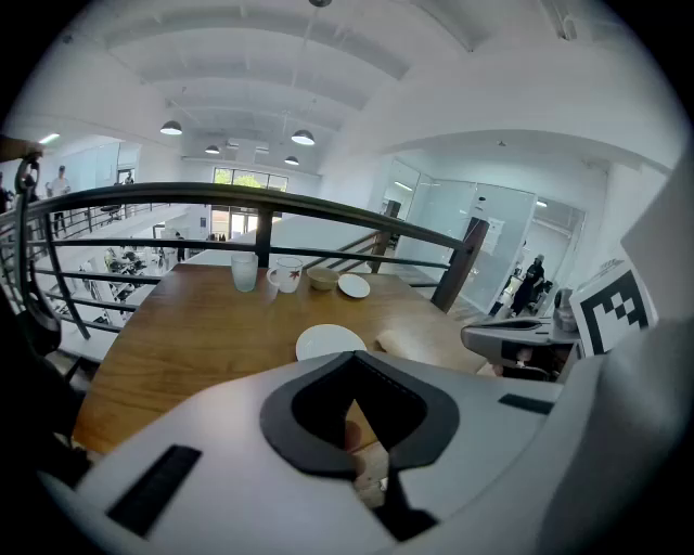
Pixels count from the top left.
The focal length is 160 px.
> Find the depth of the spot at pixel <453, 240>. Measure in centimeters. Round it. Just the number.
115
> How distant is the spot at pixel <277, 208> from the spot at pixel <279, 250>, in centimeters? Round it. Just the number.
18
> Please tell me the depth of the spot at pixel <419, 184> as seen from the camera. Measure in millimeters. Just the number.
3898
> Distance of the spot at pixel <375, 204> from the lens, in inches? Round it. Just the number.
133
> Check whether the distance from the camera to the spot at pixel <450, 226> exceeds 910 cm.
no
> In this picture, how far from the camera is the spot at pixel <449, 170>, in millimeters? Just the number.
3376
